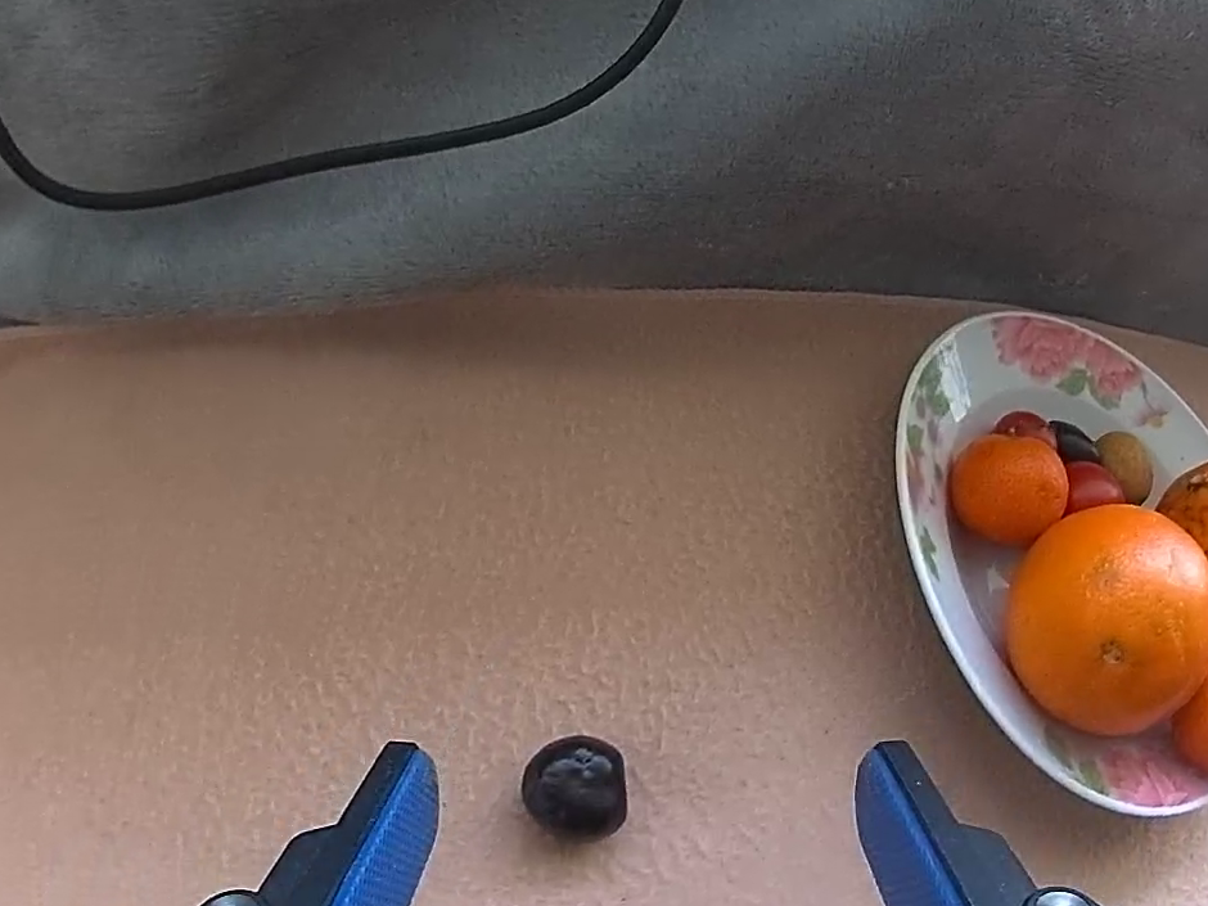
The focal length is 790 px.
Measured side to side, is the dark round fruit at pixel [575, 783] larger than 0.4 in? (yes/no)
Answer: Yes
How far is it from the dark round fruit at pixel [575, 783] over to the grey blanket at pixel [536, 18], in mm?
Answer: 181
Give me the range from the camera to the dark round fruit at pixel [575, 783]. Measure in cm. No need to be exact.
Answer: 16
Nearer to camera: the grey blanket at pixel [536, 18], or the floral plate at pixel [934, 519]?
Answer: grey blanket
